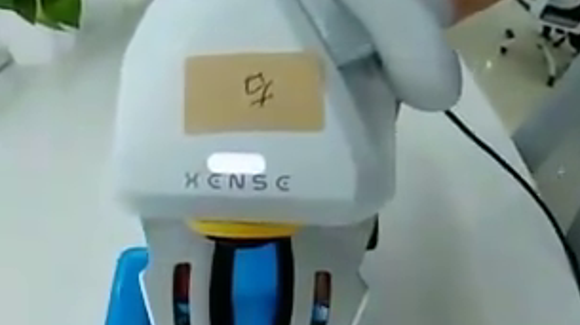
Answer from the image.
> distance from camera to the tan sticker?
0.069 m
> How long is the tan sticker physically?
0.025 m
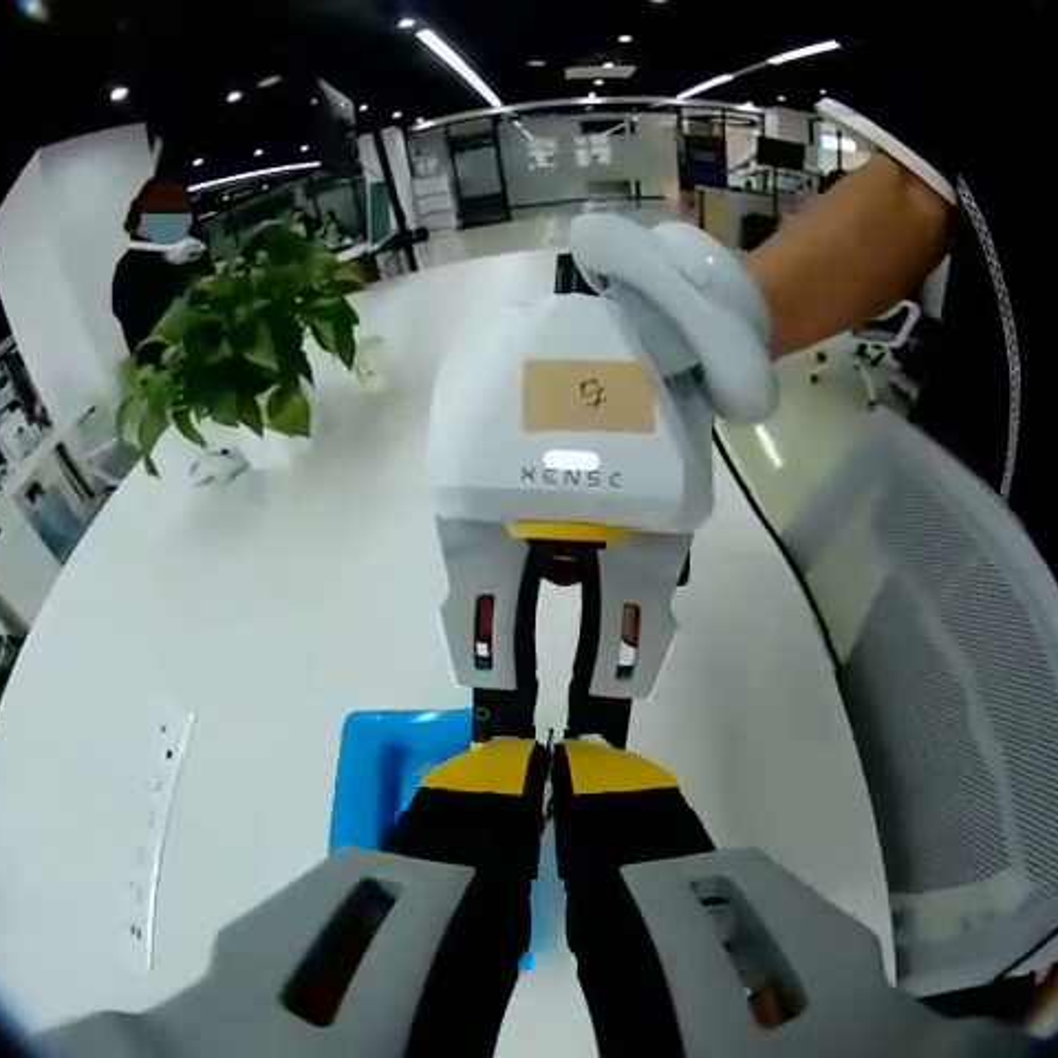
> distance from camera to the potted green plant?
0.426 m
